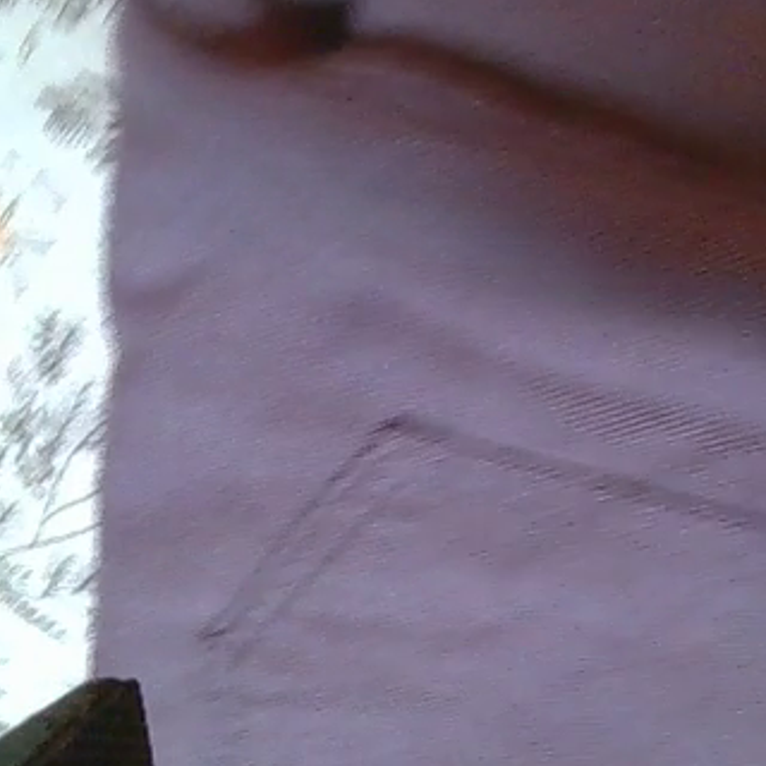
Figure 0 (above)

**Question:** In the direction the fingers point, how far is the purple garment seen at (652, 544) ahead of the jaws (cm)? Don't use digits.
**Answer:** Seven centimetres

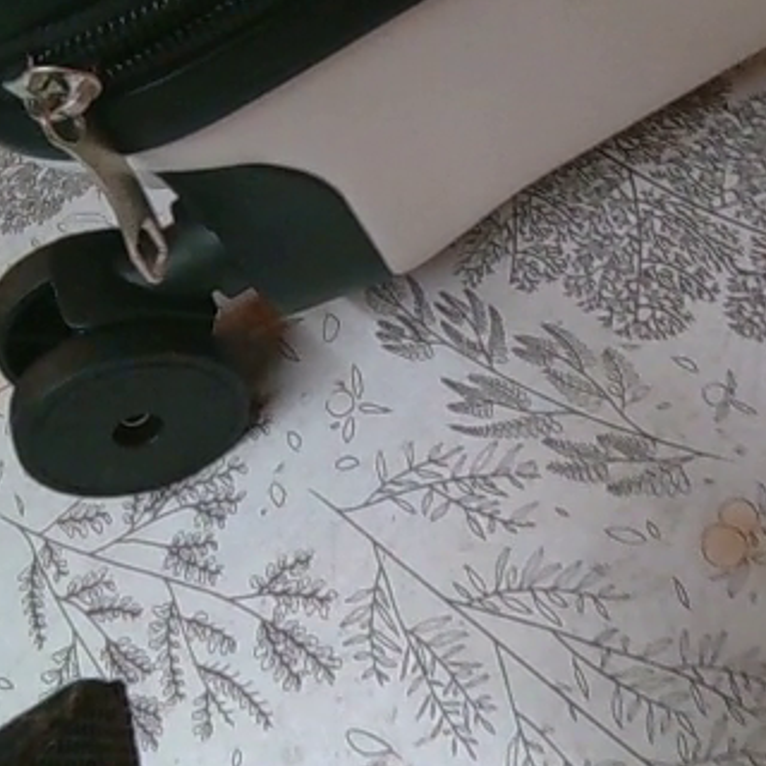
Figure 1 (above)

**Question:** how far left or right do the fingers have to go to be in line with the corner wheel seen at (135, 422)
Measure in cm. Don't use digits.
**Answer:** Left nine centimetres

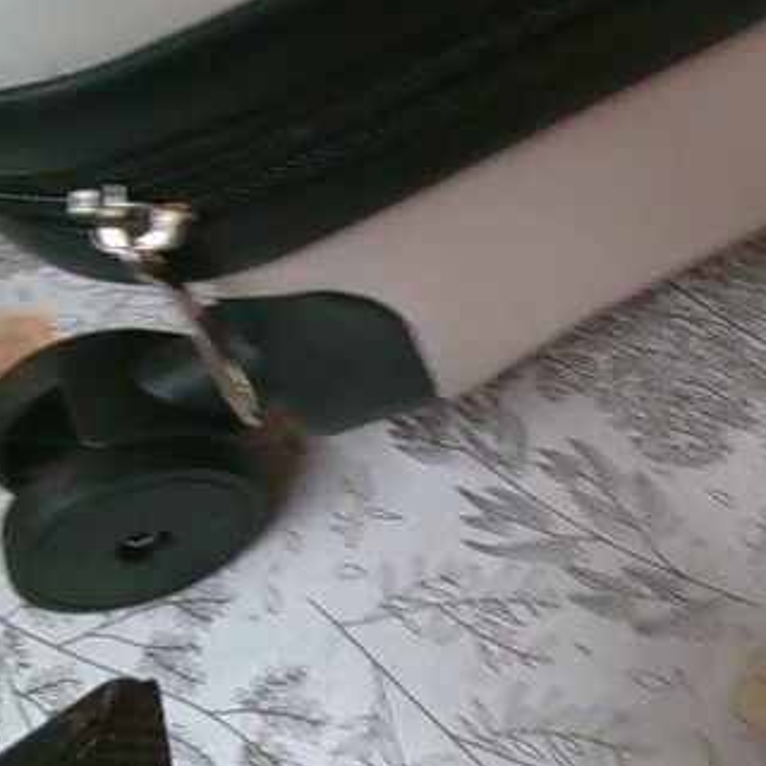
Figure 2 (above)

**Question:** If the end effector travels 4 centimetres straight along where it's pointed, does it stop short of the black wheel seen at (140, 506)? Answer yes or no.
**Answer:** Yes

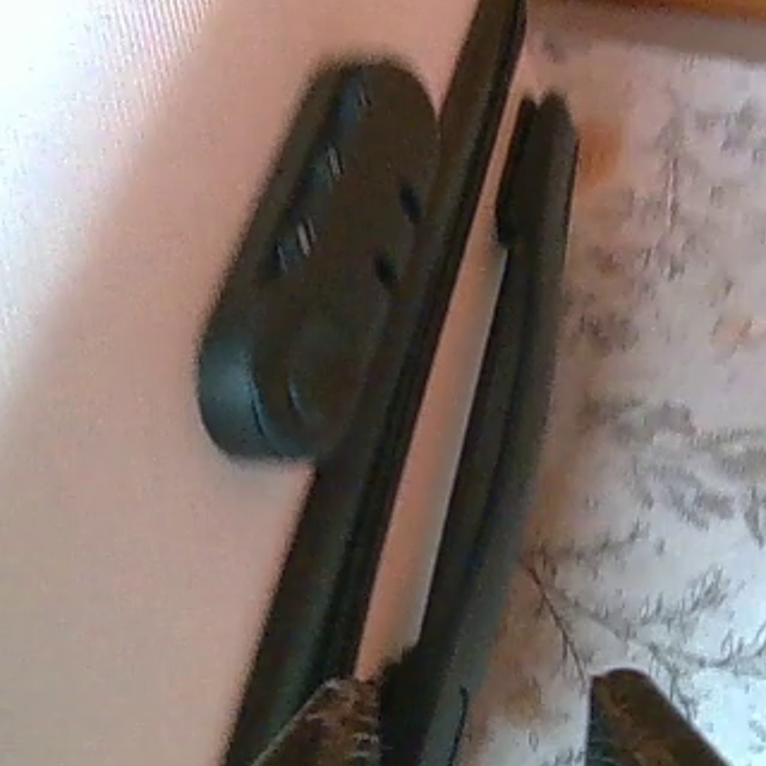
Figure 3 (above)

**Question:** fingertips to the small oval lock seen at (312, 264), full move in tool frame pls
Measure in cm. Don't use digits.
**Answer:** Left three centimetres, then up two centimetres, then forward eight centimetres

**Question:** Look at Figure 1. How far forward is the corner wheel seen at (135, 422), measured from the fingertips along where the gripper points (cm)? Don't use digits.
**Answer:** Fourteen centimetres

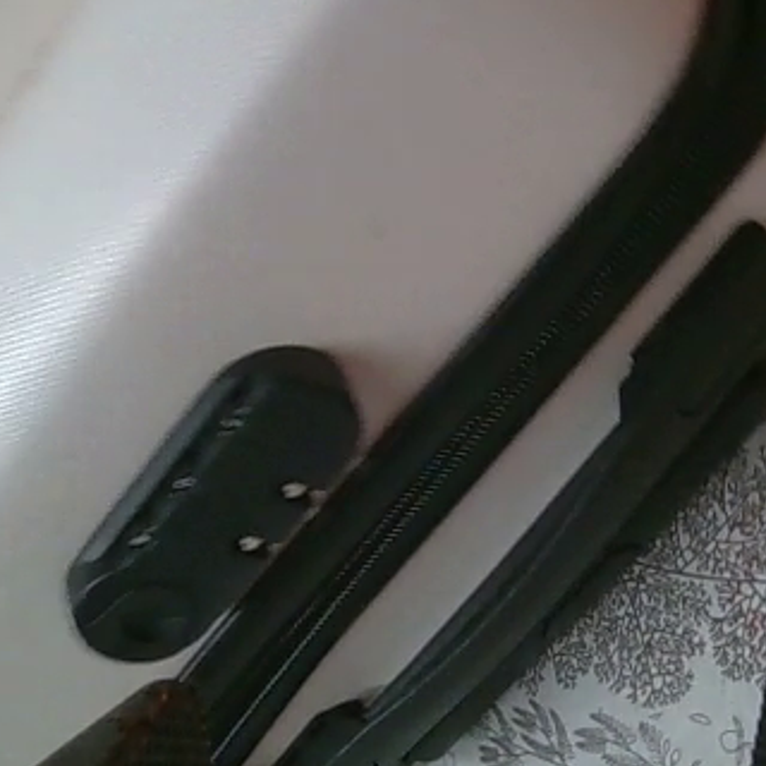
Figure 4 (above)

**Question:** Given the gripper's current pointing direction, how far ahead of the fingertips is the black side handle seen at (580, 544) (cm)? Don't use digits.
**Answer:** Twelve centimetres

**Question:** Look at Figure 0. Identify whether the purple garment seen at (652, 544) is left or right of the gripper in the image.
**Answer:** Right

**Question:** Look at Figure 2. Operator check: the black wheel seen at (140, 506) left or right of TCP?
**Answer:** Left

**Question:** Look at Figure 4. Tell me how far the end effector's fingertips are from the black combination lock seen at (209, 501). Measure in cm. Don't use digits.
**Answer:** Ten centimetres

